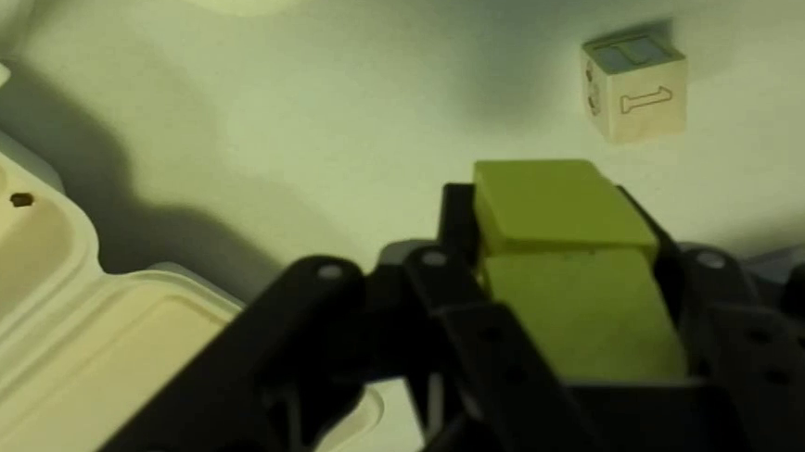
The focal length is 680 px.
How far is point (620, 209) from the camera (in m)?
0.15
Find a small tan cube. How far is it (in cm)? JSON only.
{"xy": [635, 68], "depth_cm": 24.3}
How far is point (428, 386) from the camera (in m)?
0.11
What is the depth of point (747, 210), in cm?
32.1
